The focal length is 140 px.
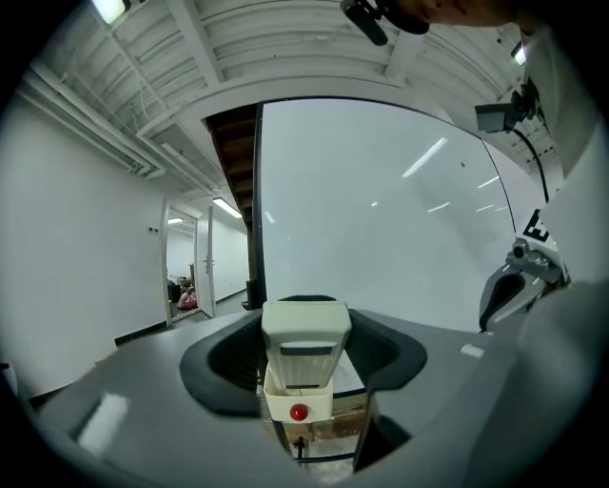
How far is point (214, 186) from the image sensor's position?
2.288 m

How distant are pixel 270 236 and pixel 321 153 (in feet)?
0.823

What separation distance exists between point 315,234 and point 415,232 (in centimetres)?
25.6

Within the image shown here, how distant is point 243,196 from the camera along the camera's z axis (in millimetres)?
2072

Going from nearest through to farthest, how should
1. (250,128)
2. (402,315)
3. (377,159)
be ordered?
(402,315) → (377,159) → (250,128)

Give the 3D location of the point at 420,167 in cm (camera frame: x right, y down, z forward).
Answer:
(35.2, -22.9, 33.3)

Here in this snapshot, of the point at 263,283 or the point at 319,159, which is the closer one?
the point at 263,283

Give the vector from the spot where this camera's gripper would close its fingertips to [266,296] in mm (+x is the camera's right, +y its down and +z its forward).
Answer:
(-87, 63, 185)

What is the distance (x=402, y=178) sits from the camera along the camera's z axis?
32.8 cm

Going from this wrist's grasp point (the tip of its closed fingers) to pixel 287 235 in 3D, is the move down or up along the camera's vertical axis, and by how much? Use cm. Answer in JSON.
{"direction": "up", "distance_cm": 6.9}

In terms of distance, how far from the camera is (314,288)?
29.7 cm

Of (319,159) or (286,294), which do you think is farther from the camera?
(319,159)

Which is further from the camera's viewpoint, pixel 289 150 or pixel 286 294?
pixel 289 150

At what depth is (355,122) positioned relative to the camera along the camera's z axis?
356 mm

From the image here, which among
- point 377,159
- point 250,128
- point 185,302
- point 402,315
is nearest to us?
point 402,315

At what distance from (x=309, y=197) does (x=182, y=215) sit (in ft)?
12.409

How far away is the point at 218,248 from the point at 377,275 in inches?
140.56

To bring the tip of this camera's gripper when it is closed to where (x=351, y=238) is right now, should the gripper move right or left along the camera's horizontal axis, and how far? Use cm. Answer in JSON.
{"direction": "right", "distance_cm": 9.9}

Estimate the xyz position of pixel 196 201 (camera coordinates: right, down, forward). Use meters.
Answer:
(-2.276, -0.885, 2.577)

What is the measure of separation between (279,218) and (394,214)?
0.911 ft

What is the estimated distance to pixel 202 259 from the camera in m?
2.378

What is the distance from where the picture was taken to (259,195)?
0.325 m

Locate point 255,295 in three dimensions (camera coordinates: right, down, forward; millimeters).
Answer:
(-103, 113, 288)

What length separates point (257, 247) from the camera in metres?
0.309

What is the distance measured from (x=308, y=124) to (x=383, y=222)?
35.2 centimetres

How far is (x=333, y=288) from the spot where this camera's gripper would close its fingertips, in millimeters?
199

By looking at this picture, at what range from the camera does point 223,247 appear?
328.1 cm
